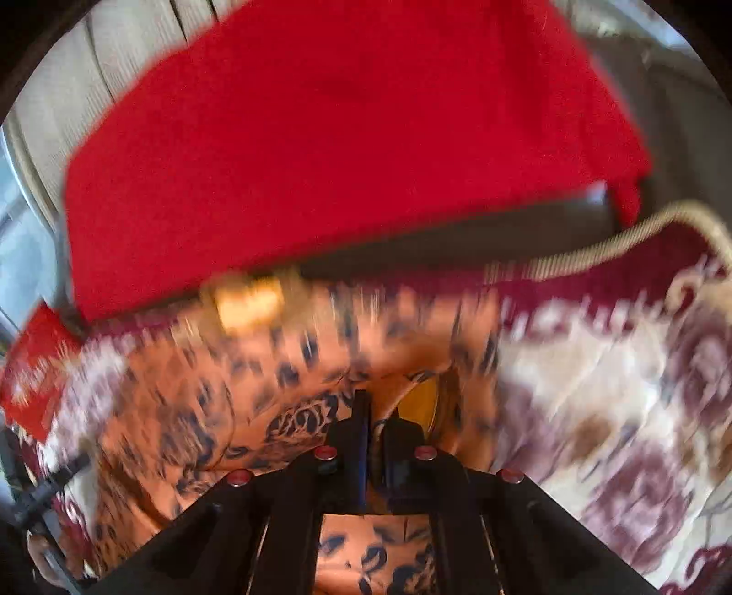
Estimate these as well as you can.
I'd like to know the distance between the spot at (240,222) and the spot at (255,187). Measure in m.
I get 0.051 meters.
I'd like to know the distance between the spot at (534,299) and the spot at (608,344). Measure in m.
I get 0.096 meters.
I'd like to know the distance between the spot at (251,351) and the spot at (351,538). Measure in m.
I get 0.185 meters.
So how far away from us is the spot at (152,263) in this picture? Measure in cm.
I'd say 38.6 centimeters.
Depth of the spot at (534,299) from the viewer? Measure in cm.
Depth: 25.8 centimeters.
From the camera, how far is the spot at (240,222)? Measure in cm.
33.8 centimeters or so.
